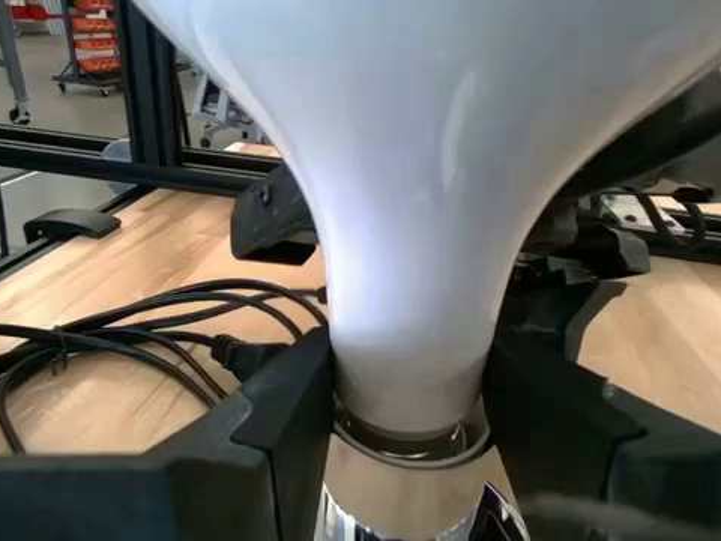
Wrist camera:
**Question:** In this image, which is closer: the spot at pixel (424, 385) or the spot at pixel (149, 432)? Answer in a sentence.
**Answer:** Of the spot at pixel (424, 385) and the spot at pixel (149, 432), nearest the camera position is the spot at pixel (424, 385).

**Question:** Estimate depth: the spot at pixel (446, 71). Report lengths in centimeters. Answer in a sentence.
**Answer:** Looking through the camera, the spot at pixel (446, 71) is about 5 centimeters away.

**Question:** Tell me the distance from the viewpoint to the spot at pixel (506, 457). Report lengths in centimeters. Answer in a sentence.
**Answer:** The distance between the lens and the spot at pixel (506, 457) is 9 centimeters.

